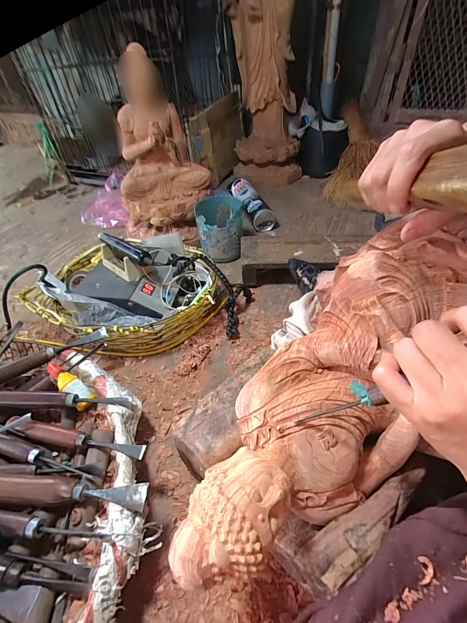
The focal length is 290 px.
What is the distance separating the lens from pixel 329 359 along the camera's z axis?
0.938ft

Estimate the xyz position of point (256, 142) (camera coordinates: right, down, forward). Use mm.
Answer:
(77, -563, 970)

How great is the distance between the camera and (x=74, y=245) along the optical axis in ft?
2.508

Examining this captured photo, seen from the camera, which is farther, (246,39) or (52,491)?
(246,39)

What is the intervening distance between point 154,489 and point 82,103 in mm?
1236

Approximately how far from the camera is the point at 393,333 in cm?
25.6

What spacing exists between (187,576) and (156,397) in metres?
0.281

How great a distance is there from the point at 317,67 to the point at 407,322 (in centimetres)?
139.5

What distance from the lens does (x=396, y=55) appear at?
1.031 metres

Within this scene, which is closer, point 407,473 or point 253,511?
point 253,511

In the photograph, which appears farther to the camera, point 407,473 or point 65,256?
point 65,256

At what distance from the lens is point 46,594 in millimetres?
243

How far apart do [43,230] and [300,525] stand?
3.080 feet

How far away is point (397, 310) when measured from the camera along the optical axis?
25.5 cm

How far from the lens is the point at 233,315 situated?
1.789 ft

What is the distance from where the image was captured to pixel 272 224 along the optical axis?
784mm

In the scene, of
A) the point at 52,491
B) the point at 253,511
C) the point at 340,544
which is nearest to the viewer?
the point at 253,511

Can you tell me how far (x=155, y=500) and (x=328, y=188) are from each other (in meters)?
0.932

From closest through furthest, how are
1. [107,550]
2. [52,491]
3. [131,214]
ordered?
[107,550], [52,491], [131,214]

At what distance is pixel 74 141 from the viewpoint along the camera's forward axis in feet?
3.145

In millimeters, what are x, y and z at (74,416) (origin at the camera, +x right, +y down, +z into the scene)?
(-203, 134, 373)

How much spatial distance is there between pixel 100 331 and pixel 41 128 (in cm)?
89.9

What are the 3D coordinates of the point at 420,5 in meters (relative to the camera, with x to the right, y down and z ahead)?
(0.598, -0.979, 0.935)
